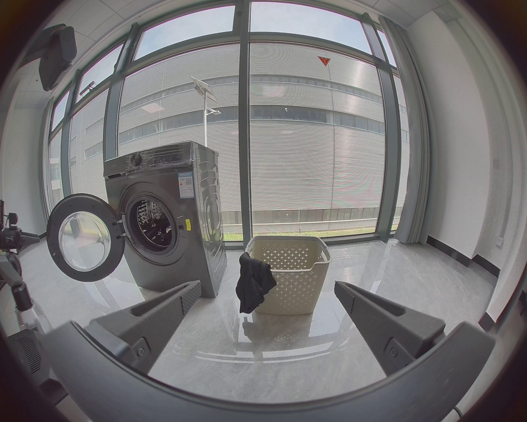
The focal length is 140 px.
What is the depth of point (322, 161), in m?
1.16
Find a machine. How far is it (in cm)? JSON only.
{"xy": [162, 219], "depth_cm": 68.0}
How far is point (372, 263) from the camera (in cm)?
96.6
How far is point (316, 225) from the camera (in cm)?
133.9
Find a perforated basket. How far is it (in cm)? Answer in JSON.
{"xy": [299, 261], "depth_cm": 79.1}
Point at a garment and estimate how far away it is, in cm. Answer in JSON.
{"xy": [255, 283], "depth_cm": 51.3}
